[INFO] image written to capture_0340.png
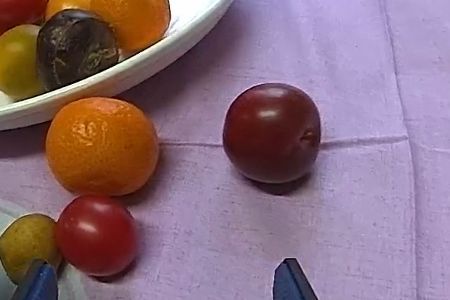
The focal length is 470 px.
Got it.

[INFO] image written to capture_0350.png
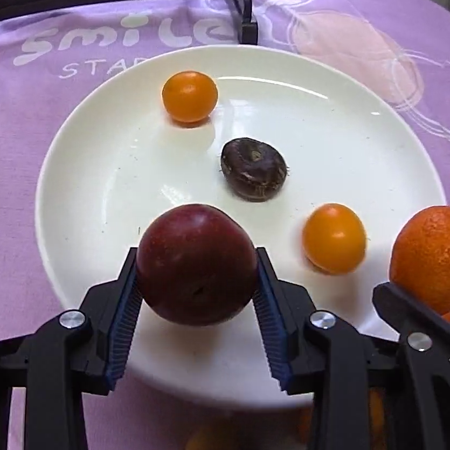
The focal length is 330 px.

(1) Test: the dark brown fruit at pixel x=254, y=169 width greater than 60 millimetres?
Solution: no
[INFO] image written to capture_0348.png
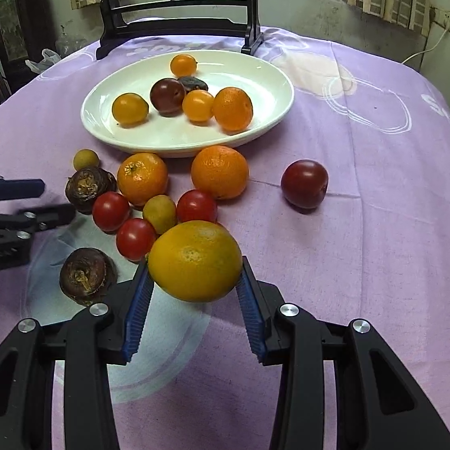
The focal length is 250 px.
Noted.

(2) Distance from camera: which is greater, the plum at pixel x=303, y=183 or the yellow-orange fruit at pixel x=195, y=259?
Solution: plum
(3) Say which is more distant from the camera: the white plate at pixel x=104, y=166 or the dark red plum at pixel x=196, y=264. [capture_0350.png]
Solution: white plate
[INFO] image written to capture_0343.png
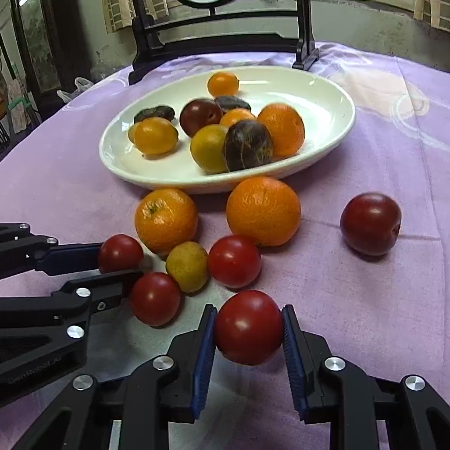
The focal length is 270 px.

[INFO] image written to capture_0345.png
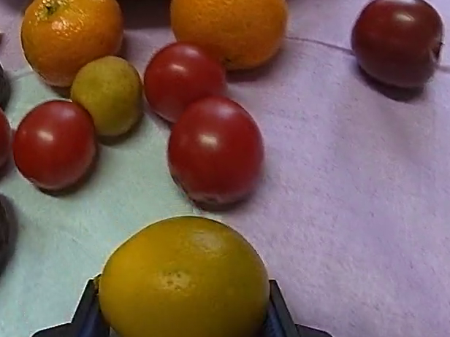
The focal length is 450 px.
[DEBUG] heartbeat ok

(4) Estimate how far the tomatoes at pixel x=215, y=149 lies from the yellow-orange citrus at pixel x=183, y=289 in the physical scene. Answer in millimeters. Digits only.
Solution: 48
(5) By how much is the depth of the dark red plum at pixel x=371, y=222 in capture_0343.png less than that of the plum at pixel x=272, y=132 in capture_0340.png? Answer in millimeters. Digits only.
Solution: 23
